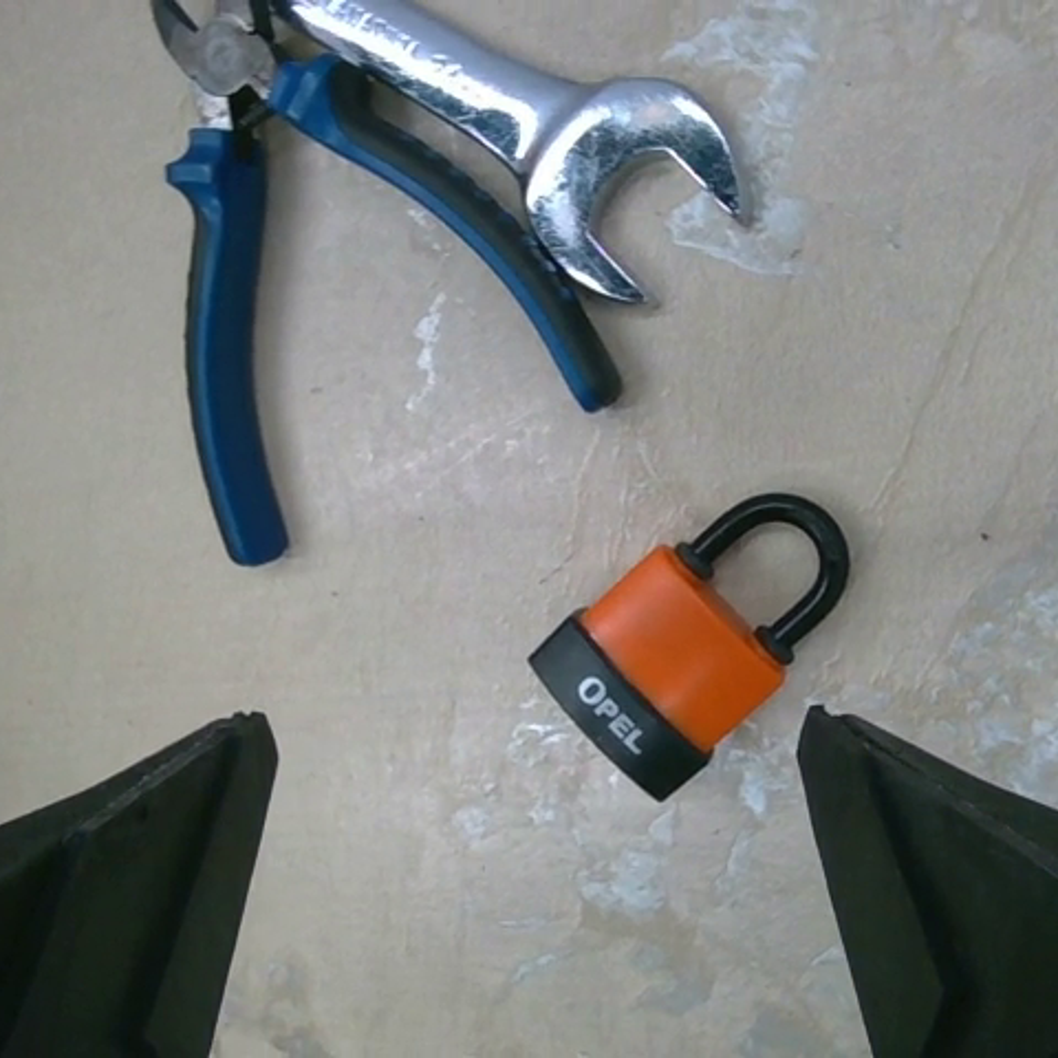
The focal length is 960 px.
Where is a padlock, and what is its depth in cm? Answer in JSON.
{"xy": [660, 671], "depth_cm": 21.3}
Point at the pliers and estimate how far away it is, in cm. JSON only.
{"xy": [309, 89], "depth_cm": 21.8}
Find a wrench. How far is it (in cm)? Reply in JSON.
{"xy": [569, 131], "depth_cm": 21.5}
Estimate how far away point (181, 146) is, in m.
0.258
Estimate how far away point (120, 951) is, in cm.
9.1
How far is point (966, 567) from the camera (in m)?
0.209
